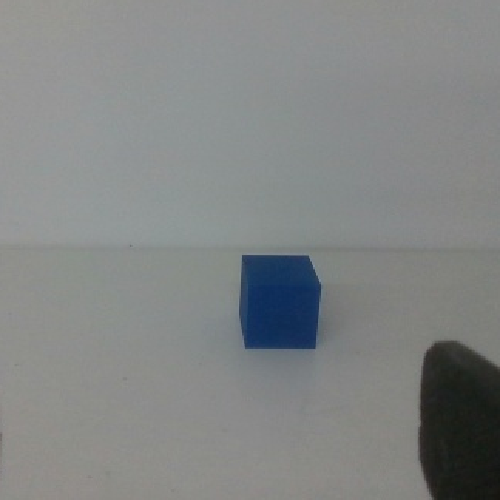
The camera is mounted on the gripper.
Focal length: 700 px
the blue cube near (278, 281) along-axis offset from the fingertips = 0.337 meters
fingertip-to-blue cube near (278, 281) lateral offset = right: 0.057 meters
